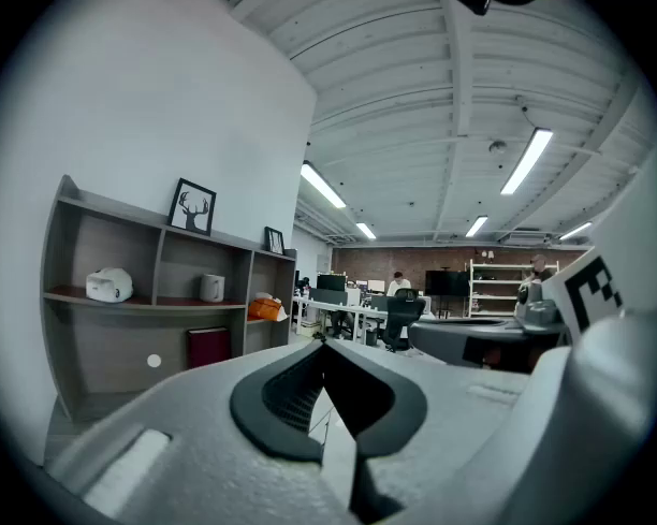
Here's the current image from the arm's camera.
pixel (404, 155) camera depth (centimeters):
182
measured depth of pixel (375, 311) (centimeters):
237
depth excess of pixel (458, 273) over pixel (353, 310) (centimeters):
147
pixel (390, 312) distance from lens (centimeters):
200
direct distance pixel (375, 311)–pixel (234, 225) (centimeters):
226
